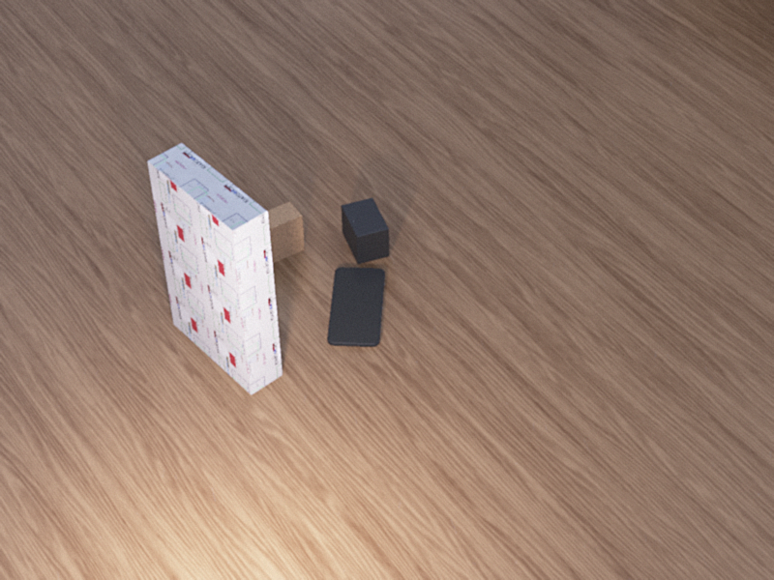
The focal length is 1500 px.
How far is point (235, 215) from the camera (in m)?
1.92
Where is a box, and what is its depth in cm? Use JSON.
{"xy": [365, 230], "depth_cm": 227.1}
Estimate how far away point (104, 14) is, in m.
2.78
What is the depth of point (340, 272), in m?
2.28
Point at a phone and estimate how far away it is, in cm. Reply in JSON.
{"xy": [356, 306], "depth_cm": 222.9}
